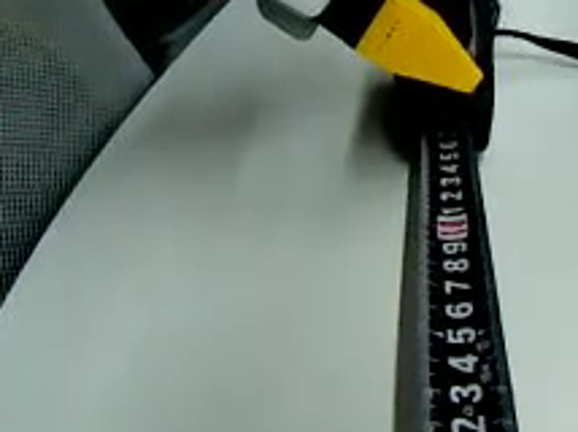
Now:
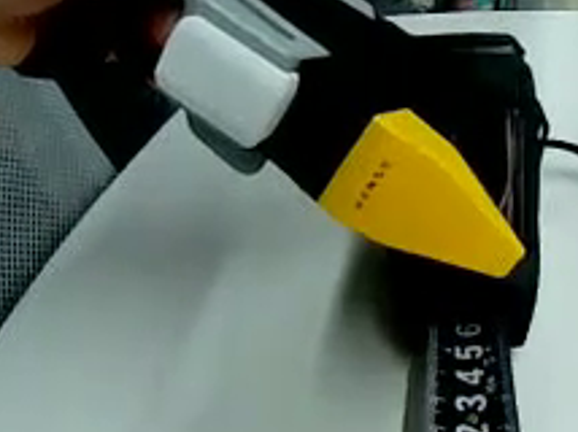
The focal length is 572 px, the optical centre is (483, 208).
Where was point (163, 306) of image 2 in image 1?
[217, 154]
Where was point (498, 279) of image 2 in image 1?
[466, 95]
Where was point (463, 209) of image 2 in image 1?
[445, 50]
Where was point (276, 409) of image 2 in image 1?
[312, 201]
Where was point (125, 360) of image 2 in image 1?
[191, 189]
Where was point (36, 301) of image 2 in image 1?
[104, 167]
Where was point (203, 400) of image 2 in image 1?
[257, 203]
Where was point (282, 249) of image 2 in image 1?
[305, 113]
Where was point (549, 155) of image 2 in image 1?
[506, 47]
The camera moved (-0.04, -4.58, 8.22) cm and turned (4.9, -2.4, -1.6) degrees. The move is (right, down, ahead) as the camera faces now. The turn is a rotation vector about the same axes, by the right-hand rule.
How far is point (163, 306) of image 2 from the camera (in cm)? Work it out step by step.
Match in image 1: (217, 154)
Lens distortion: too large to triangulate
Depth by eye ≈ 19.5 cm
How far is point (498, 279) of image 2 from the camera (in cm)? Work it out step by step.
Match in image 1: (466, 95)
Lens distortion: small
With the camera's turn undone = (466, 95) rotated by (-4.9, 2.4, 1.6) degrees = (492, 145)
Shift in y = 145 − 279 = -134 px
Pixels from centre = 145 − 208 = -63 px
Depth = (focal length × move down − pixels from centre × move ahead) / shift = (572 × (-4.58) − (-63) × 8.22) / (-134) = (-2619.76 − (-517.86)) / (-134) = -2101.9 / (-134) = 15.7 cm
